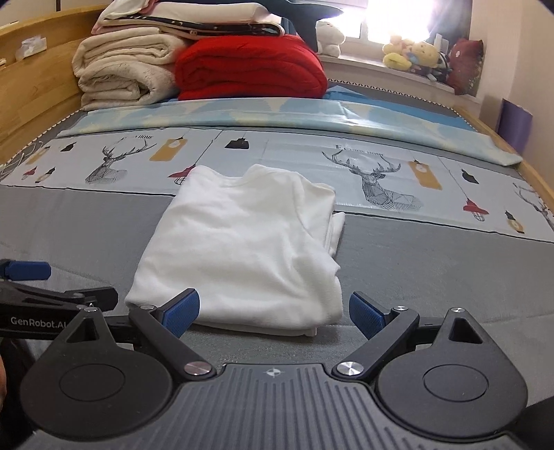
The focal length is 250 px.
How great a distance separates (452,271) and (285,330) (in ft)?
0.877

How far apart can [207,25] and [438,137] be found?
0.951m

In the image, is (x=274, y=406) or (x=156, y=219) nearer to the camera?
(x=274, y=406)

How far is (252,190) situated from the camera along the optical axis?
14.96 inches

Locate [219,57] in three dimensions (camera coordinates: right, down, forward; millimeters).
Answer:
(-196, -616, 755)

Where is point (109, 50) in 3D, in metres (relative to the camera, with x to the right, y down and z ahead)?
(-0.732, -0.812, 0.765)

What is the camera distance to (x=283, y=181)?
371 mm

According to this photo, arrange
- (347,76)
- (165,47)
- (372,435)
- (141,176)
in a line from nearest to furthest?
(372,435), (141,176), (165,47), (347,76)

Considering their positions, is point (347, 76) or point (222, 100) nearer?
point (222, 100)

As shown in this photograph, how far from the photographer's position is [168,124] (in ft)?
2.267

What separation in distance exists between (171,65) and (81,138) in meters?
0.465

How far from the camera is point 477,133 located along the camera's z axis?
0.806 m

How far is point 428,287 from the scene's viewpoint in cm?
29.9

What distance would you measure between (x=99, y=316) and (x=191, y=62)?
976 millimetres

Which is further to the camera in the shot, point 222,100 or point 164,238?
point 222,100

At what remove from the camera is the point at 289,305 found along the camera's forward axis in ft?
0.790

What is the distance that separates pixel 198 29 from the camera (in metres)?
0.765

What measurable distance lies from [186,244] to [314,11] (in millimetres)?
1014

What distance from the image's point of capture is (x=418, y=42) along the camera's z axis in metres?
1.013

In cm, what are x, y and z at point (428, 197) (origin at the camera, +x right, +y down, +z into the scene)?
(30.9, -7.1, 45.6)

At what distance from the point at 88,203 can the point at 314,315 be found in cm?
47.2

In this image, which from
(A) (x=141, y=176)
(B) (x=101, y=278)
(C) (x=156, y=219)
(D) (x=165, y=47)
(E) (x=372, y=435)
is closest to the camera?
(E) (x=372, y=435)

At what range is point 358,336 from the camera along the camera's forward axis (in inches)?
9.87
